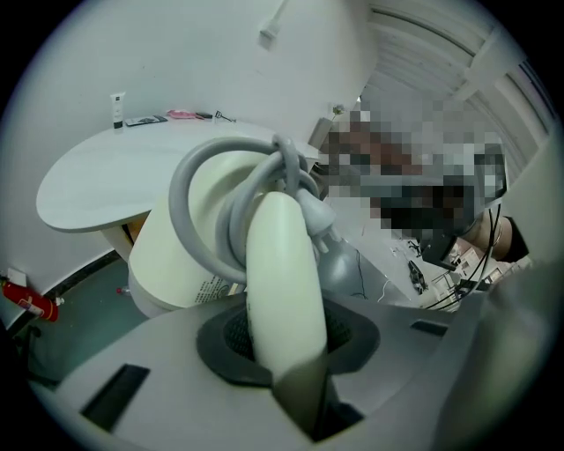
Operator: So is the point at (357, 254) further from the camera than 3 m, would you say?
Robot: no
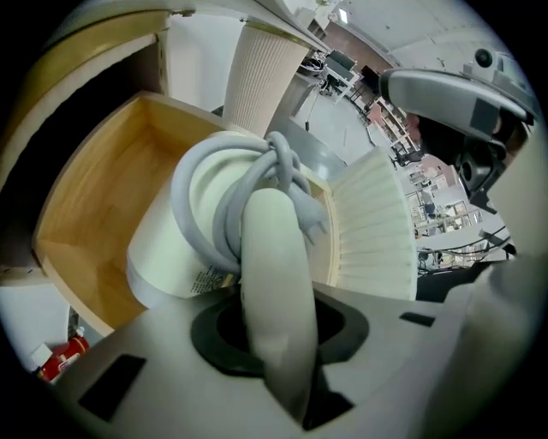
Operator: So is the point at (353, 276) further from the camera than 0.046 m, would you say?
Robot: yes
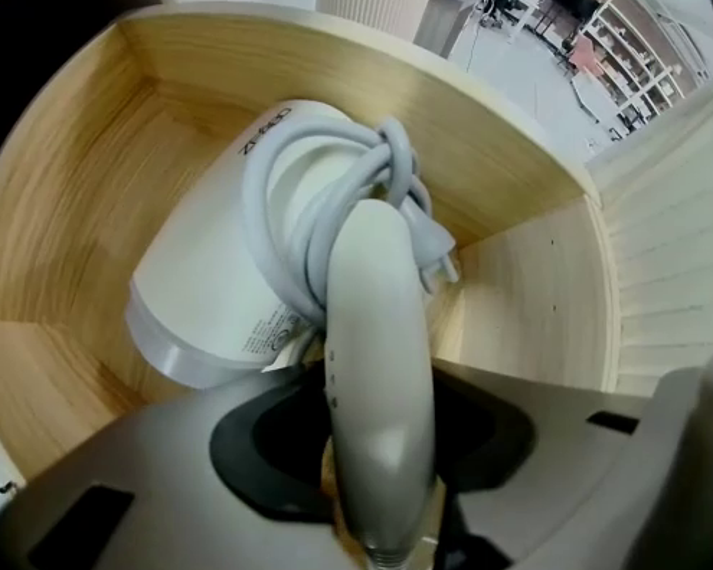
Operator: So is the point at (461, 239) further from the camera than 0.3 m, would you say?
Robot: no
